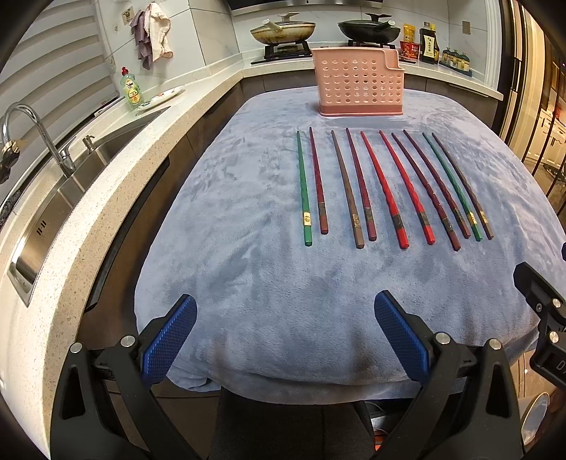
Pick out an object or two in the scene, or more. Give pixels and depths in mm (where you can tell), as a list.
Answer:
- tap [49, 142]
- steel sink [81, 173]
- counter [117, 184]: 234 mm

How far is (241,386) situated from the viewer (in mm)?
169

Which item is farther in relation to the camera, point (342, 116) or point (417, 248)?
point (342, 116)

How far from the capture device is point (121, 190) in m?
0.238

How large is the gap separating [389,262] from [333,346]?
0.091m

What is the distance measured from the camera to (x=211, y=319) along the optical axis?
17.7 centimetres

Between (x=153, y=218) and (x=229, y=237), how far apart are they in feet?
0.627

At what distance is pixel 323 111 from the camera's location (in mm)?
397

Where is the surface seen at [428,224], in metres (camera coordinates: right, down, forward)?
(0.152, -0.005, 0.193)

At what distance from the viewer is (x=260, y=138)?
371 mm

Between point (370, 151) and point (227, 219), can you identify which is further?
point (370, 151)

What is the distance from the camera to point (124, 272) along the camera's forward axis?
24.9 centimetres

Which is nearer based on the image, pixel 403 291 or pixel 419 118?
pixel 403 291

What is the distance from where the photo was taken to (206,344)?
0.165m

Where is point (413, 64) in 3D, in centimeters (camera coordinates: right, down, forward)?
(56.6, -72.4, 61.5)

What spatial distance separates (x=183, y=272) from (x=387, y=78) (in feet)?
1.553

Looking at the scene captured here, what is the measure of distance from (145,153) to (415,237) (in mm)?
388

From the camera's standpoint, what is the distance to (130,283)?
0.261 m
